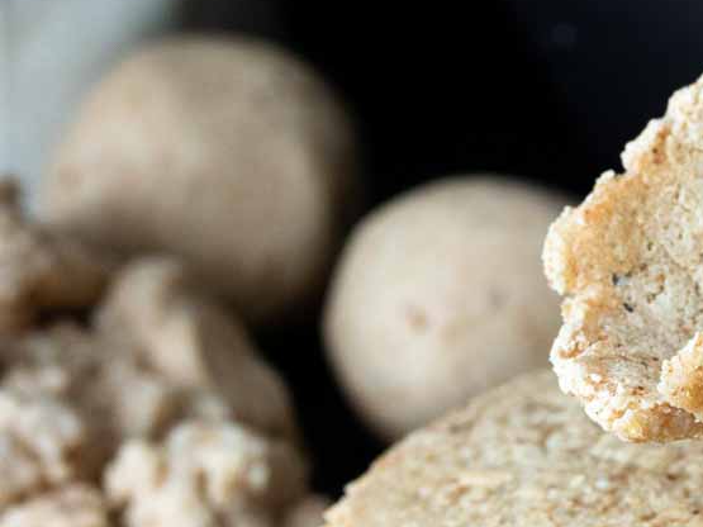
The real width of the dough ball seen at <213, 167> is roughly 4.9cm.
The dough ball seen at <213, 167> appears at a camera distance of 63.3cm.
